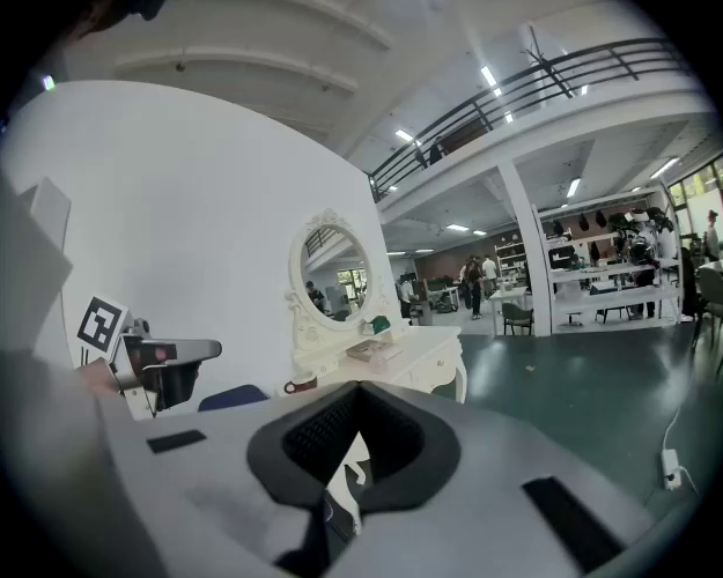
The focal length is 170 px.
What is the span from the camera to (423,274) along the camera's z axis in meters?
5.536

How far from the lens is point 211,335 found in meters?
0.577

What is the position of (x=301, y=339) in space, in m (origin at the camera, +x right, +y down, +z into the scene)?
(-0.291, 0.243, 0.803)

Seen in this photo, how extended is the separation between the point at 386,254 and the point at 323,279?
1.810ft

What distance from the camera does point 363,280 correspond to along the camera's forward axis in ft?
3.693

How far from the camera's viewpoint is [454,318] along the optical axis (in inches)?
166.69

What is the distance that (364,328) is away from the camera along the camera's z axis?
0.943 metres

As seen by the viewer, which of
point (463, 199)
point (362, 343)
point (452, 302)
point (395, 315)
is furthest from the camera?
point (452, 302)

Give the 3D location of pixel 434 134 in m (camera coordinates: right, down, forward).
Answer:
(1.262, -2.706, 2.345)

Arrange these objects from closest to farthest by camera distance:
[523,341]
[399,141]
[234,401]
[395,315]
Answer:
[234,401], [395,315], [523,341], [399,141]

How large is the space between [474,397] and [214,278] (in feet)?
6.638

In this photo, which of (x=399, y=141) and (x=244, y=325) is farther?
(x=399, y=141)

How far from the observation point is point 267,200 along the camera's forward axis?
30.65 inches

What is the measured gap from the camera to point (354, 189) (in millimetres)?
1169

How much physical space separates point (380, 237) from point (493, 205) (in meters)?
3.711

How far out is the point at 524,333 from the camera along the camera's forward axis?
216.4cm

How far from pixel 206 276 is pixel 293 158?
834mm

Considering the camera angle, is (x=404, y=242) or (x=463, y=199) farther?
(x=404, y=242)

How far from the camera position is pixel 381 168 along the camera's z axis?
124.99 inches

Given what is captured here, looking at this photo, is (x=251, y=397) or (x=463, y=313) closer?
(x=251, y=397)

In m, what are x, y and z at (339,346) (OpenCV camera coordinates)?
(-0.112, 0.290, 0.857)

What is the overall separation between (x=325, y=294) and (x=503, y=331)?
319.6 centimetres

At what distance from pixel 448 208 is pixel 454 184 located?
4.314 feet
